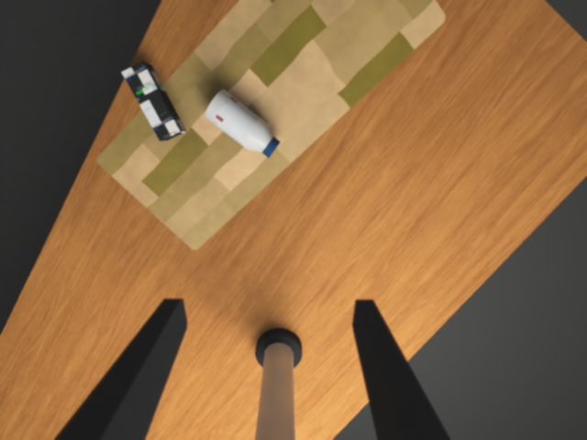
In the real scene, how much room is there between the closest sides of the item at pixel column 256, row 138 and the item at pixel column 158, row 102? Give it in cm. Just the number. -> 4
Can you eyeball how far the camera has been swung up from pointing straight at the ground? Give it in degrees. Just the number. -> 17
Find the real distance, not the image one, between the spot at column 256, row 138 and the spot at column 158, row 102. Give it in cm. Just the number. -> 15
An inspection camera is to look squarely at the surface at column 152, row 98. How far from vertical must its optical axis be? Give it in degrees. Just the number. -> 0
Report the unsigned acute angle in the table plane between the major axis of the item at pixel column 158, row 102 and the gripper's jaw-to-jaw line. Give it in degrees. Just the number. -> 65
